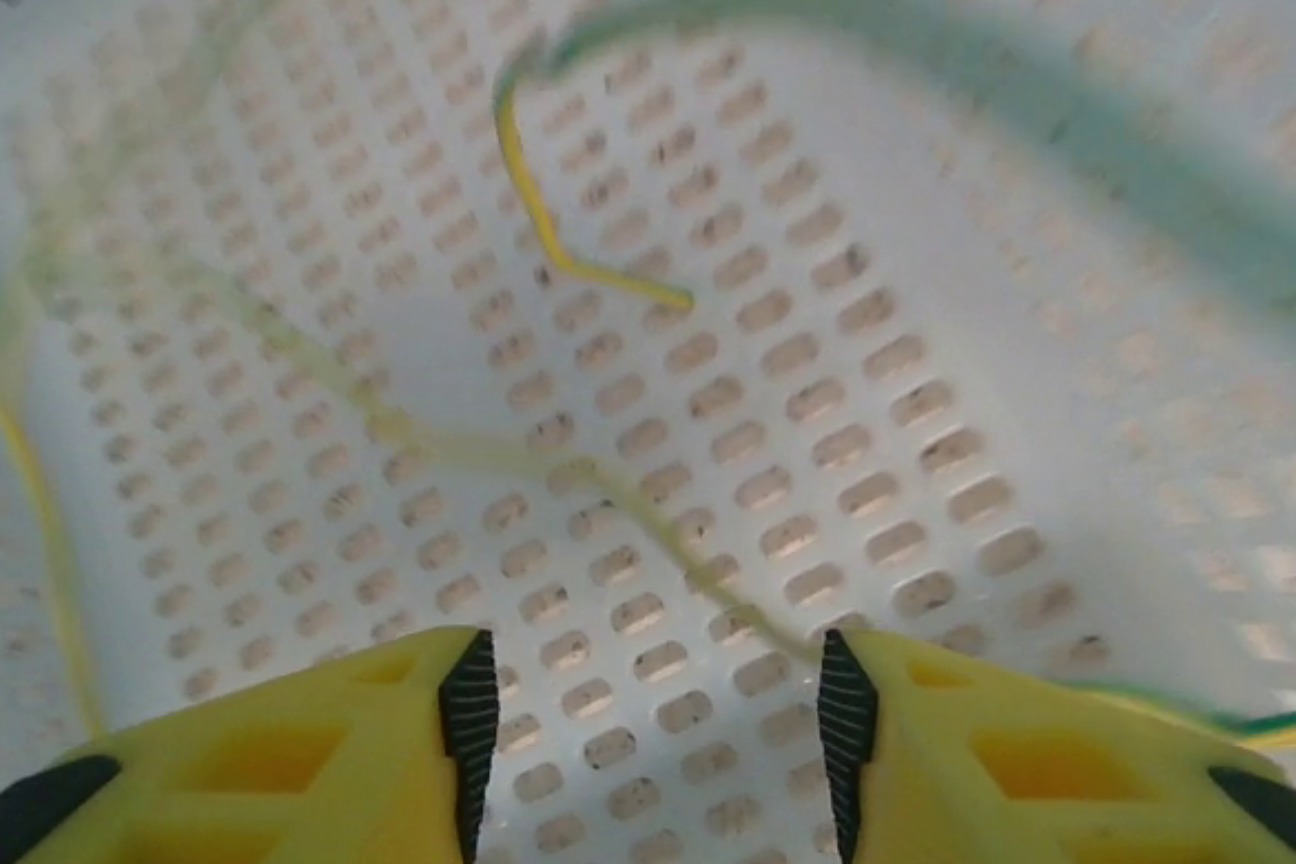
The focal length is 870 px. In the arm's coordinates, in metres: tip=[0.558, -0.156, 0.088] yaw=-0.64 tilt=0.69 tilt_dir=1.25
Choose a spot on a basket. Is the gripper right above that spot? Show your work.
Basket: pixel (995, 395)
Going straight down, the gripper lands at: (749, 608)
Offset right in the picture ≈ 0.043 m
Offset up in the picture ≈ 0.037 m
Picture right, in the arm's axes = (cos(yaw), sin(yaw)) = (cos(-0.64), sin(-0.64)) = (0.802, -0.597)
Picture up, in the arm's axes = (-sin(yaw), cos(yaw)) = (0.597, 0.802)
Move = offset right × picture right + offset up × picture up = 0.043 × (0.802, -0.597) + 0.037 × (0.597, 0.802) = (0.057, 0.004) m
Target = tip + move = (0.558, -0.156) + (0.057, 0.004) = (0.615, -0.152) m
Length of the move = √(0.057² + 0.004²) = 0.057 m
Lined up (within 0.02 m)? 0.057 ≥ 0.02, so no
